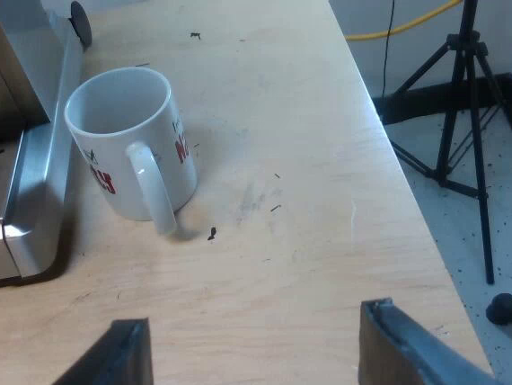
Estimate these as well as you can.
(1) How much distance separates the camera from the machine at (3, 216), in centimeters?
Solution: About 40.4 centimeters
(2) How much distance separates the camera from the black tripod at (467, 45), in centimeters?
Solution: About 109.7 centimeters
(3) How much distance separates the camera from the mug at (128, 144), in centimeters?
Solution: About 39.6 centimeters
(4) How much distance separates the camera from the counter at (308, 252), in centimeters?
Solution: About 41.8 centimeters
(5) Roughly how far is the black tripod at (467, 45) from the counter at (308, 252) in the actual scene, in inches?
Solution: About 34.3 inches
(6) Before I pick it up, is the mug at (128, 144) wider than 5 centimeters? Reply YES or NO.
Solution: YES
